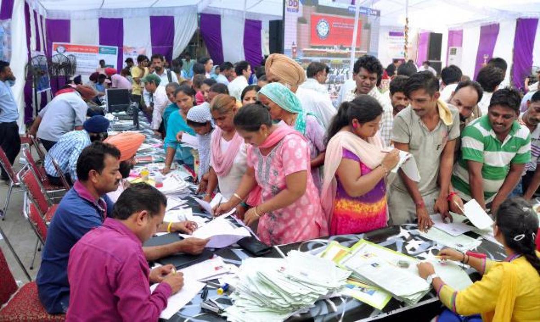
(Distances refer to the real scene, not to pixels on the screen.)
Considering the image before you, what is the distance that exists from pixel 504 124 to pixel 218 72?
252 inches

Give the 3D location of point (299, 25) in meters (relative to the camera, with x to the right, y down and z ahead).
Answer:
(0.36, -1.61, 4.76)

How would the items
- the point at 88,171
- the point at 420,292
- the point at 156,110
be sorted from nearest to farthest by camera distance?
the point at 420,292 < the point at 88,171 < the point at 156,110

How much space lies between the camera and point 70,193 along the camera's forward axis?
171cm

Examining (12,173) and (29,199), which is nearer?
(29,199)

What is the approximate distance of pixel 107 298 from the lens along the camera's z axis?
1271mm

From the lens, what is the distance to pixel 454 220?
7.00 feet

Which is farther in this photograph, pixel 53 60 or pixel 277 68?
pixel 53 60

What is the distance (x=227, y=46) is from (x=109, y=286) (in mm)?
13024

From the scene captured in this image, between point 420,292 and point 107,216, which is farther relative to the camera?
point 107,216

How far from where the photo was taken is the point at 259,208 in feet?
6.28

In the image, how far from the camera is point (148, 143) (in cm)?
438

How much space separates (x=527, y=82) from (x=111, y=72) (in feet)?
31.8

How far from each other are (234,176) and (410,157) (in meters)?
1.00

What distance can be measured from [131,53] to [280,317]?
41.2 ft

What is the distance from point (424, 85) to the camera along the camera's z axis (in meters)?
2.04

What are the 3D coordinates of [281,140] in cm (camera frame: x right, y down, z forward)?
(5, -9, 186)

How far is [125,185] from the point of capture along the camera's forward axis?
267cm

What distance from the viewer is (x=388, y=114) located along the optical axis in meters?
2.88

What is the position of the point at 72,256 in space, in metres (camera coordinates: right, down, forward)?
(-0.66, 0.32, 1.32)

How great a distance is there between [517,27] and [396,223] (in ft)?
40.5

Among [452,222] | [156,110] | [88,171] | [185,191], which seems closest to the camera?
[88,171]

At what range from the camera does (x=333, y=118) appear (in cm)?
213
